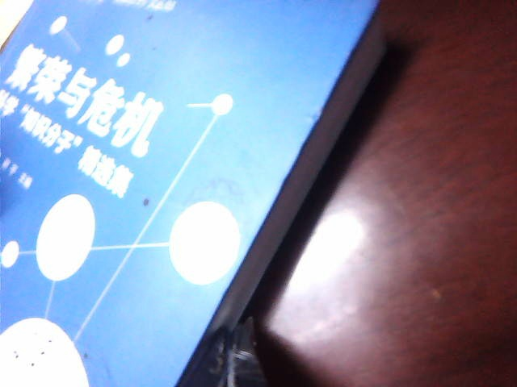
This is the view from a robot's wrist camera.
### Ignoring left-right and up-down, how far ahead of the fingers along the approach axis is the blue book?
about 3.8 cm

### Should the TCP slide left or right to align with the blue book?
left

